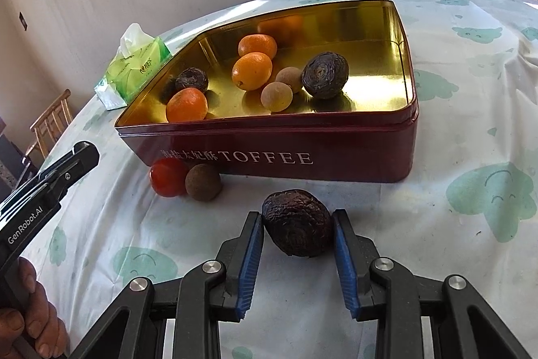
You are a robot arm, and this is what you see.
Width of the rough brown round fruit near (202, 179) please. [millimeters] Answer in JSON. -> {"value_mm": 24}
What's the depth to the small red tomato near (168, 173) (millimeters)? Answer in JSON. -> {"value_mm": 158}
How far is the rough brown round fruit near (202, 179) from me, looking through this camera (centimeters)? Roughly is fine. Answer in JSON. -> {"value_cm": 15}
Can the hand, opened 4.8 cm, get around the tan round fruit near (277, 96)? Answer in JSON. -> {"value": true}
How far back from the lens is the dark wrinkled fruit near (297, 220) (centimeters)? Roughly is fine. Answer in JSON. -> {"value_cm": 11}
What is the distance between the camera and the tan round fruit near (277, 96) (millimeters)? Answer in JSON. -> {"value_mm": 187}
